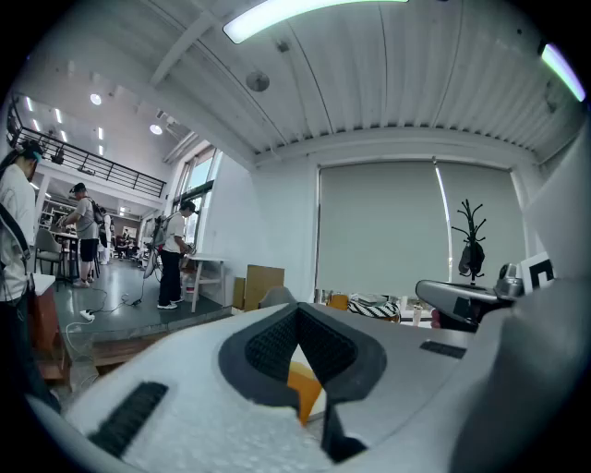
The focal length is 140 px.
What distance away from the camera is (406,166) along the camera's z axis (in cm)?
152.1

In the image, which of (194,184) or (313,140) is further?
(194,184)

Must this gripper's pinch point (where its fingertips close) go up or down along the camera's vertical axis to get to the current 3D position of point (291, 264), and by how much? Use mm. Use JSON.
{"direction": "down", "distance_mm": 295}

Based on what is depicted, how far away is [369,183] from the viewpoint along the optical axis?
1.71 meters

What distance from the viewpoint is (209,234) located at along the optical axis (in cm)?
255.5

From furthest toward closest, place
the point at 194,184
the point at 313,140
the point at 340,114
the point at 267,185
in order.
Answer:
the point at 194,184, the point at 267,185, the point at 313,140, the point at 340,114

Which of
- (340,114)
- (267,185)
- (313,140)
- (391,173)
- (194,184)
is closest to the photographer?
(340,114)

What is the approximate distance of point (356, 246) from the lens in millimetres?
1683

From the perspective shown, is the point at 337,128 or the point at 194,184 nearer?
the point at 337,128

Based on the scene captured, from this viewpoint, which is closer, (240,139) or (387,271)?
(387,271)

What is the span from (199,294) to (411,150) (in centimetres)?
415.6

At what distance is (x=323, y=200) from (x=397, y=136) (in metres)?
1.36

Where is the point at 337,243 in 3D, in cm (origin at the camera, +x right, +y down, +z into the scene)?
(54.0, 7.6, 178.8)

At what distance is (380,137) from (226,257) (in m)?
2.96

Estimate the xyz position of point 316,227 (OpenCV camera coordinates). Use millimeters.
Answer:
(266, -134, 1848)

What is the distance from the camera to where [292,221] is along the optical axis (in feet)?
6.10

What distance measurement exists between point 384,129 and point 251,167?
2.15 meters

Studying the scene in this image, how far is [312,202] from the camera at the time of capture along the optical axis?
178.2 centimetres

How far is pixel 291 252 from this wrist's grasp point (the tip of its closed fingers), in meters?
1.69

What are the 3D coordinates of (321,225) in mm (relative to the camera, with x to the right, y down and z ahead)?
(351, -164, 1902)

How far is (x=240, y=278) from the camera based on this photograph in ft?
6.63

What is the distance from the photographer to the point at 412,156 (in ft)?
4.71

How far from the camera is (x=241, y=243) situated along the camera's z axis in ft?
7.04

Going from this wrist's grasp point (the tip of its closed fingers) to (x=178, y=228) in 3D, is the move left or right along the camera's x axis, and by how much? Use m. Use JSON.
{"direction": "left", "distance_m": 1.482}

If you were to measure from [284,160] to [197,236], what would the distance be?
289.0 cm

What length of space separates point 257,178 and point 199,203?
2415 mm

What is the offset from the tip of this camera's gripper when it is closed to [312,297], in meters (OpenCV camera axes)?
(0.206, 0.736, 1.649)
